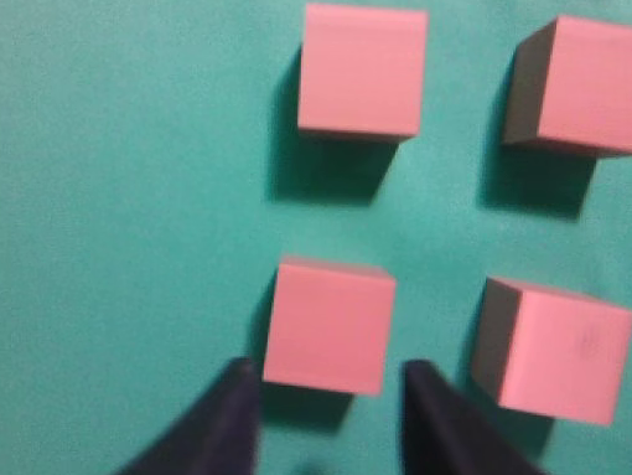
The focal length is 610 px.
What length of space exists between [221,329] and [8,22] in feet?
0.346

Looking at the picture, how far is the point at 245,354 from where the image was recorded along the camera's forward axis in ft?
0.601

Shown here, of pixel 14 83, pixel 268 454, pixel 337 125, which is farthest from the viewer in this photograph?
pixel 14 83

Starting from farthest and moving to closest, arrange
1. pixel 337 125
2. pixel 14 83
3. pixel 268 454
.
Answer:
1. pixel 14 83
2. pixel 337 125
3. pixel 268 454

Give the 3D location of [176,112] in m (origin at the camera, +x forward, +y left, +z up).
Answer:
(0.176, 0.040, 0.036)

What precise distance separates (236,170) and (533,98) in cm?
8.4

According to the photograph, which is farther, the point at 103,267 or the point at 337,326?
the point at 103,267

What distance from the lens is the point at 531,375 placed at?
15.4 cm

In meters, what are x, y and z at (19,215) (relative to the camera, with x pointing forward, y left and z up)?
(0.178, 0.085, 0.007)

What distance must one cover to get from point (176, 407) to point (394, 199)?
9.0 cm

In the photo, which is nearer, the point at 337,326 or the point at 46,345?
the point at 337,326

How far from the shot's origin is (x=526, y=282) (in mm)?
181

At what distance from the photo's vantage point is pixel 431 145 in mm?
178

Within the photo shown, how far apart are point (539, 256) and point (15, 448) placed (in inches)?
6.50

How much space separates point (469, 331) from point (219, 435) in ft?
0.370

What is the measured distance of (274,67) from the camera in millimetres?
175

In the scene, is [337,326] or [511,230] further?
[511,230]

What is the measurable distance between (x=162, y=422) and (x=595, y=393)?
12.1cm

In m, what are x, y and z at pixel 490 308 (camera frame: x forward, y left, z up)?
(0.175, -0.050, -0.020)

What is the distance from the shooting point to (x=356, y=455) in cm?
9.9

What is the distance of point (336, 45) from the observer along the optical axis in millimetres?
147

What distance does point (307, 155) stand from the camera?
0.178 meters

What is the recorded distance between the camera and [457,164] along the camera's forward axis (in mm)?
179
